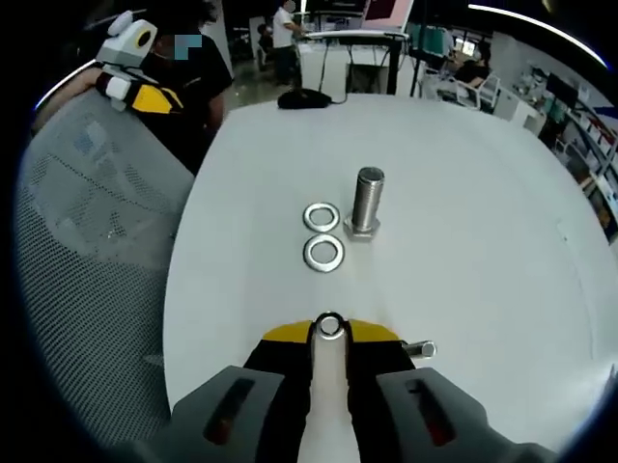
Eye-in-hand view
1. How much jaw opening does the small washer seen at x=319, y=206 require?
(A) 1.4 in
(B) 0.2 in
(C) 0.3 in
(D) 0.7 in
(A)
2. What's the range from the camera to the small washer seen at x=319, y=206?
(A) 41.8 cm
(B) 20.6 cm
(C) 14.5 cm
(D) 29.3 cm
(B)
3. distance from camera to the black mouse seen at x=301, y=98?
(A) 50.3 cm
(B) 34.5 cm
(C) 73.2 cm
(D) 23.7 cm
(B)
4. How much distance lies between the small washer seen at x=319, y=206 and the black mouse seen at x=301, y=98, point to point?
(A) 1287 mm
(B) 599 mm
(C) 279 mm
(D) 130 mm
(C)
